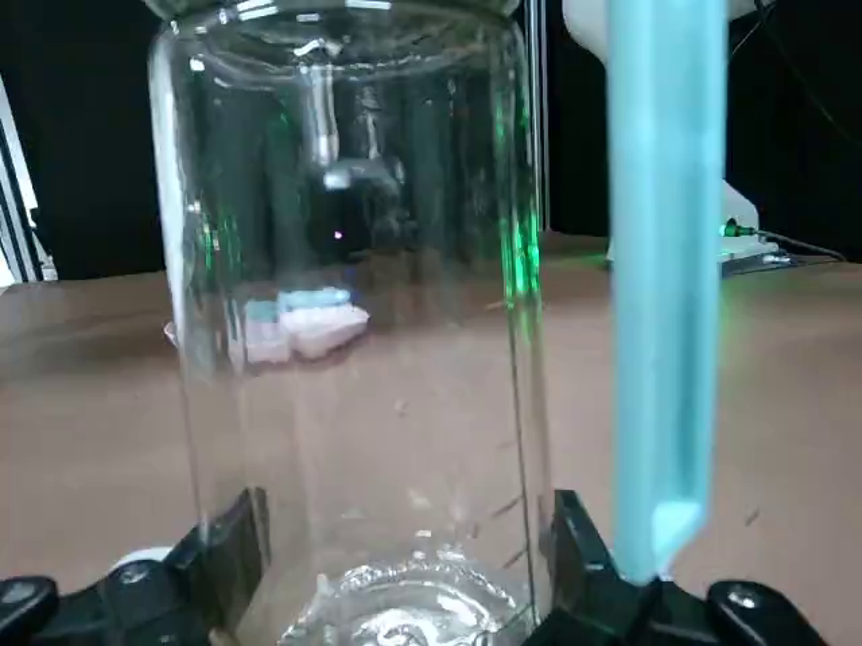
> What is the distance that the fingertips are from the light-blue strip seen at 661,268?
10.3 centimetres.
